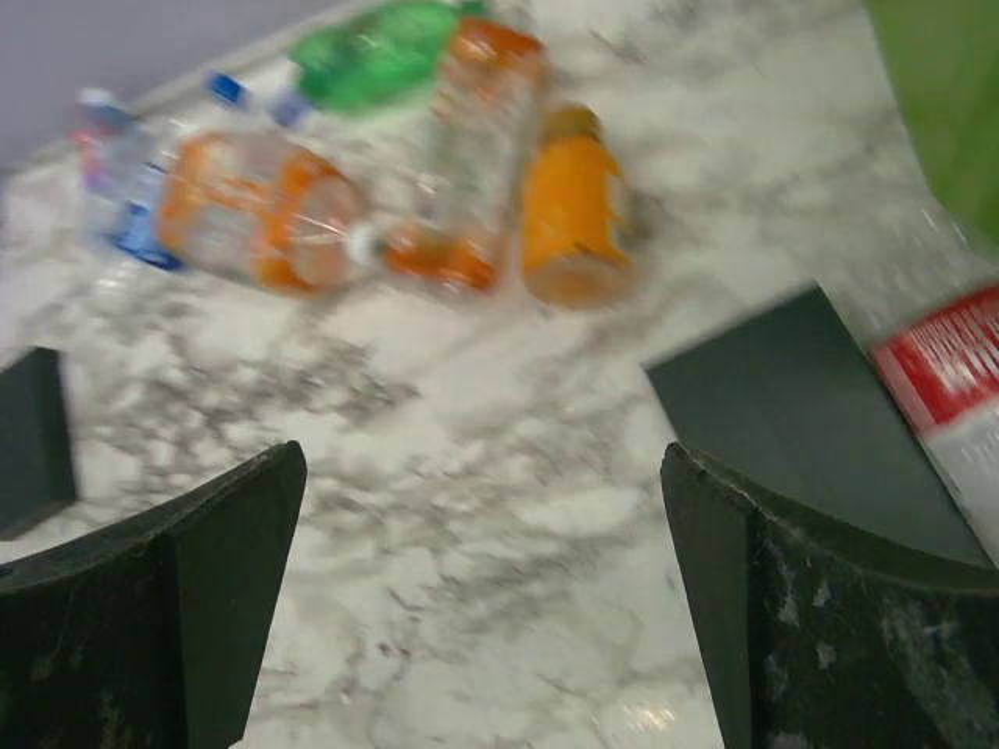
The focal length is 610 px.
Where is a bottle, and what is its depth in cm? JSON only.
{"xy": [578, 264], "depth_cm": 33.5}
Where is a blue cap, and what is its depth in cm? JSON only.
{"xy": [227, 89], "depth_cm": 51.1}
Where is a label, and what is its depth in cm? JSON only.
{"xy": [133, 234], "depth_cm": 52.3}
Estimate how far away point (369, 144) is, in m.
0.500
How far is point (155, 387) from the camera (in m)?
0.548
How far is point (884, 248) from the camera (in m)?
0.331
